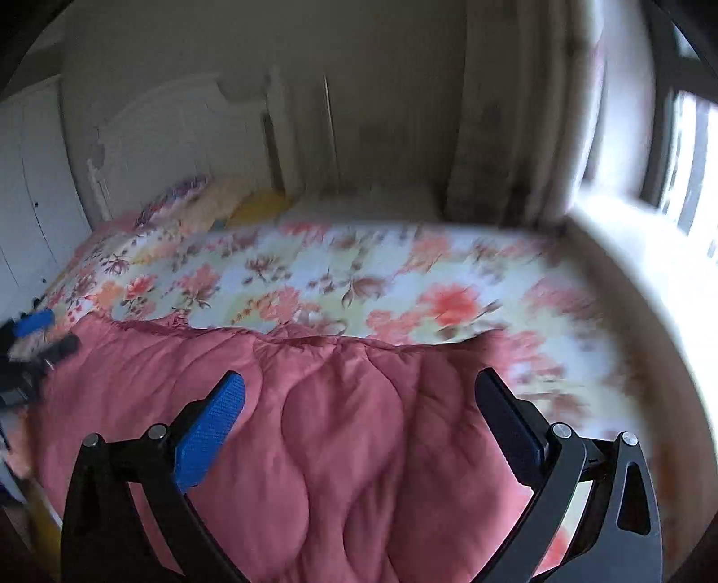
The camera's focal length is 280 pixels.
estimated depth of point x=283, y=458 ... 15.3 centimetres.
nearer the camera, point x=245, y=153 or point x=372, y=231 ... Point x=372, y=231.
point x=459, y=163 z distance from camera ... 73.6 centimetres.
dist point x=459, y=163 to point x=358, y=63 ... 57.4 centimetres.
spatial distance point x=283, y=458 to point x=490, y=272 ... 33.7 centimetres.
